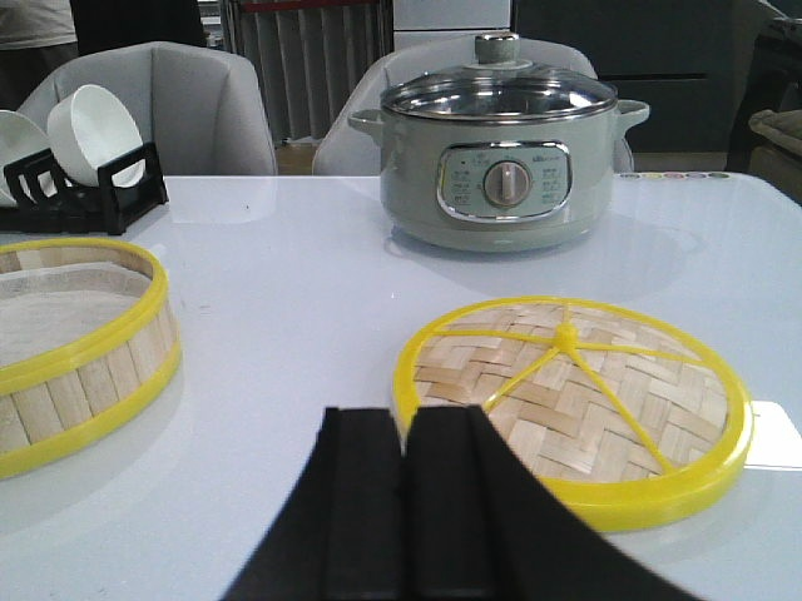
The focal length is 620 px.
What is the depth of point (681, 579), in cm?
28.8
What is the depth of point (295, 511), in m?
0.09
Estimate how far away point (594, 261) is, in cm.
59.8
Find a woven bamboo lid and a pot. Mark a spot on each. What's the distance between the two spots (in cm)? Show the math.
Woven bamboo lid: at (617, 407), depth ≈ 34.9 cm
Pot: at (496, 144), depth ≈ 53.9 cm
Offset in the image plane ≈ 19.5 cm
Depth offset = 53.9 - 34.9 = 19.0 cm
Distance = sqrt(offset in the image plane^2 + depth offset^2) = sqrt(19.5^2 + 19.0^2) = 27.2 cm
